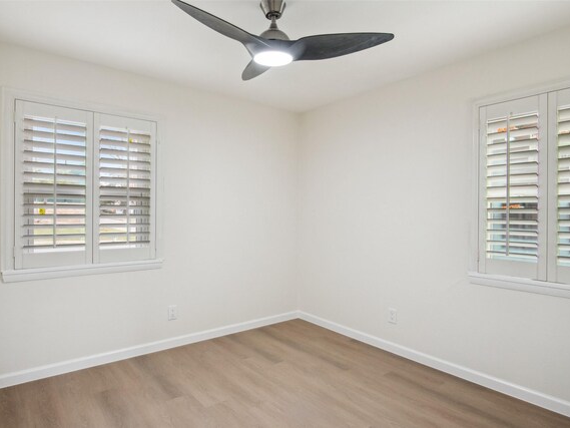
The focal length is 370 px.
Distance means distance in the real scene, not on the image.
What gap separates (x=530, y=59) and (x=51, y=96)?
3513 mm

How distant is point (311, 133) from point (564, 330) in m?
2.97

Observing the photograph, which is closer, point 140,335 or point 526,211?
point 526,211

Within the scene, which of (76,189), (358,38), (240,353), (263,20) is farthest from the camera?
(240,353)

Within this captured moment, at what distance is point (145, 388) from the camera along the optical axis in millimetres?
2688

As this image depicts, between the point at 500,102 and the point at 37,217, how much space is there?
353 centimetres

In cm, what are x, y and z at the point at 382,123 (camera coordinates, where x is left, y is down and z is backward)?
(-93, -87, -357)

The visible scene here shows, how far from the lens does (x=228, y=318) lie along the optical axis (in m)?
3.91

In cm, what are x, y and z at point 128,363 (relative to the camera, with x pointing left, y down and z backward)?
(134, 127, -309)

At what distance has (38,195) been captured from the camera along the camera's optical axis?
8.92 ft

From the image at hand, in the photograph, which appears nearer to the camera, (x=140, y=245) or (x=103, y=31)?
(x=103, y=31)

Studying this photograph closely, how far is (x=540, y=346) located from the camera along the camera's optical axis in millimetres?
2568

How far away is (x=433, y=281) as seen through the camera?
3.18m

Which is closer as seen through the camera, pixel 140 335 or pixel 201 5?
pixel 201 5

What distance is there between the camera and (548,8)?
2225 mm

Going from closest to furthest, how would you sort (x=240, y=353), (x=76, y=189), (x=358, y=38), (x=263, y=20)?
(x=358, y=38) < (x=263, y=20) < (x=76, y=189) < (x=240, y=353)

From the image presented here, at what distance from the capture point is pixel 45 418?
227 cm

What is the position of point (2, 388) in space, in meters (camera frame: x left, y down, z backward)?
(2.05, 1.27, -2.60)

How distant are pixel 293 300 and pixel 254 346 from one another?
105cm

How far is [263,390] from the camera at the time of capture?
2.72 m

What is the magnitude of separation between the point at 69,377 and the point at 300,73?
3.11 metres

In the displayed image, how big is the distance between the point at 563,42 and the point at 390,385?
265 cm

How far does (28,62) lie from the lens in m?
2.71
